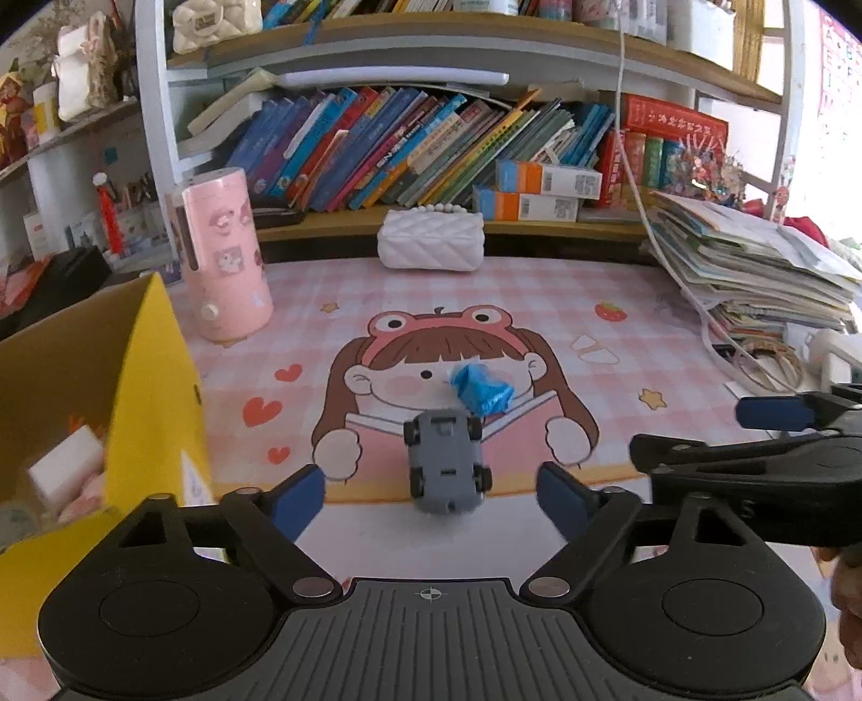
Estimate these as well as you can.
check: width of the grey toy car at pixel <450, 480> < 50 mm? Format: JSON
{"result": true}
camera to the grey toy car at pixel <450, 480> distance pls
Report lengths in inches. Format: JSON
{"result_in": 8.0}
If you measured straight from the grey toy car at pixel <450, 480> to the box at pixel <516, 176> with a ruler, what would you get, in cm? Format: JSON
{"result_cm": 43.7}
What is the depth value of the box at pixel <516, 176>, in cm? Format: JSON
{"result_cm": 48.6}
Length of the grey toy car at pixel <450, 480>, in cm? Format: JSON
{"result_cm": 5.8}
